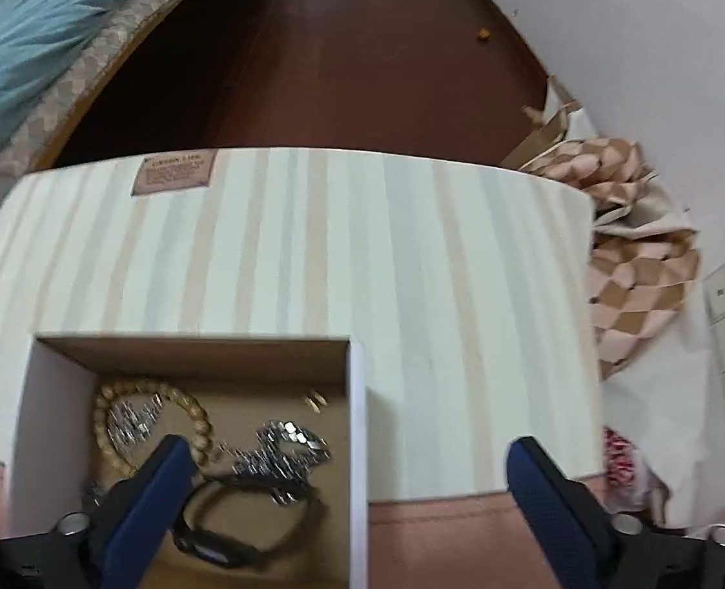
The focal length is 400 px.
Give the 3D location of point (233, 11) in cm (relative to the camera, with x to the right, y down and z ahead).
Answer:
(-56.4, -130.3, 140.7)

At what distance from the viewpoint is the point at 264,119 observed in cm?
100.5

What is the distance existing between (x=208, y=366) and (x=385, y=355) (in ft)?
0.338

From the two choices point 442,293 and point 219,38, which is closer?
point 442,293

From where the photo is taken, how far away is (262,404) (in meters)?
0.217

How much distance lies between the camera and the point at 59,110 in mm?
424

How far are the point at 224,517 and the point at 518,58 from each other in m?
1.642

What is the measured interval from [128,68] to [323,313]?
1.589m

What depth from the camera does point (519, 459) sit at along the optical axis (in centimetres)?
9.6

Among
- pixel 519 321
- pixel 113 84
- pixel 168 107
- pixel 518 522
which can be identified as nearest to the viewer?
pixel 518 522

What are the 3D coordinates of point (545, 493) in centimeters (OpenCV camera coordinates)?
(4.5, 4.7, 8.0)

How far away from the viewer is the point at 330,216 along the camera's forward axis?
0.928ft

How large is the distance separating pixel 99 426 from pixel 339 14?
5.643ft

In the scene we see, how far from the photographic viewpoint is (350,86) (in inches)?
42.81

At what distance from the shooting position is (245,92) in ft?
3.506

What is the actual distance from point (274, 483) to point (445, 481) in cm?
9.5

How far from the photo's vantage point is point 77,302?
24.6 cm

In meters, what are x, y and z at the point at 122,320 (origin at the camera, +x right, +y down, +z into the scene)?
(-0.166, 0.015, 0.240)

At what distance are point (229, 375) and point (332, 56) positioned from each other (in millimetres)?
1295

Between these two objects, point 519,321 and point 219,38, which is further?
point 219,38

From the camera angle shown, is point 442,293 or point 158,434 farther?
point 442,293

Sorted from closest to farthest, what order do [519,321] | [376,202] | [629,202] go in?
[519,321] < [376,202] < [629,202]

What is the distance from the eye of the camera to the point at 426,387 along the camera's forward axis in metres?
0.228
